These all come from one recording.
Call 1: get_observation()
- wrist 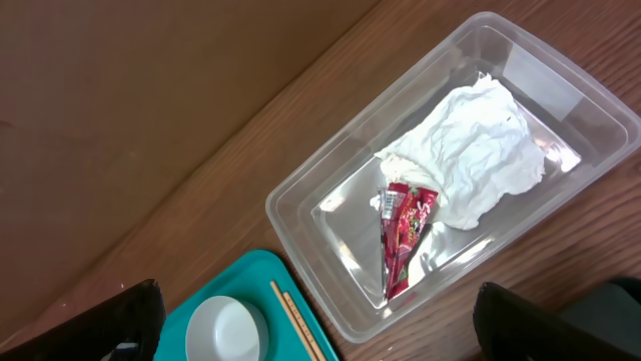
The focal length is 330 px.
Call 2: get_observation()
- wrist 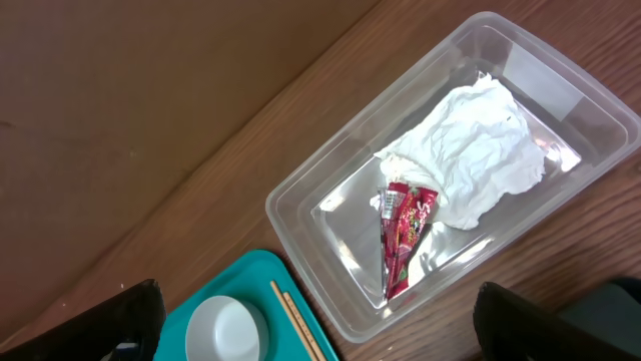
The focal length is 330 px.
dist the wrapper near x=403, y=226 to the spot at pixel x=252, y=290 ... 25.0cm
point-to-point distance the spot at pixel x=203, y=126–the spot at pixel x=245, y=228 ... 17.0cm
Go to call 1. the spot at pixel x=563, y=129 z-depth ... 35.1cm
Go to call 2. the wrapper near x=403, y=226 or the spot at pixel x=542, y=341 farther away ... The wrapper near x=403, y=226
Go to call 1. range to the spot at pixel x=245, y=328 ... 46.8cm
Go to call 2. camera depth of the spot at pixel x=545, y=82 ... 31.9cm
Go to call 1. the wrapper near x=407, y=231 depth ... 35.9cm
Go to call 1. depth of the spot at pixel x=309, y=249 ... 41.2cm
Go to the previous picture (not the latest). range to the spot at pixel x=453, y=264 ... 38.5cm
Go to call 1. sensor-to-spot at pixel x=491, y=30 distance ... 32.7cm
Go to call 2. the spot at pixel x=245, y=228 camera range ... 50.9cm
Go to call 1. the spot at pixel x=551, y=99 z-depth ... 32.9cm
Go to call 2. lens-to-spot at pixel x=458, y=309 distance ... 37.3cm
